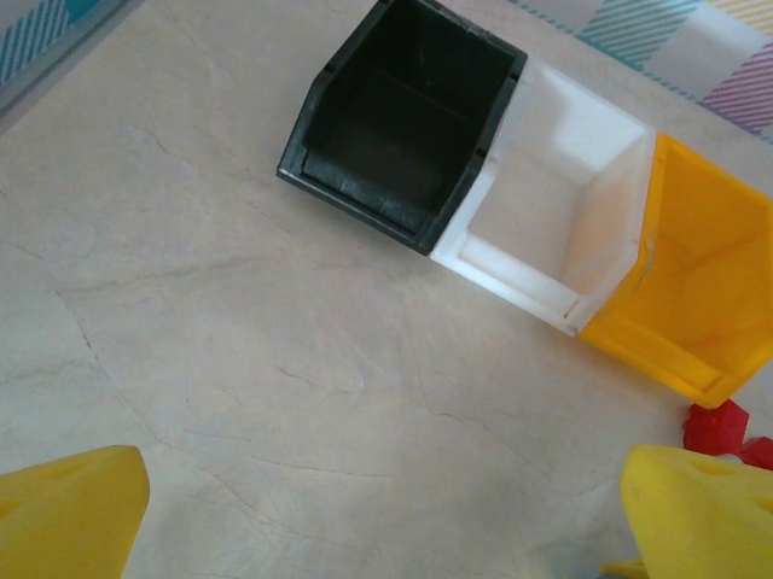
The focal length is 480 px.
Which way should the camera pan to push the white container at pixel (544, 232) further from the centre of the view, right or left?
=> left
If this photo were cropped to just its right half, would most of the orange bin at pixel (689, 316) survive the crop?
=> yes
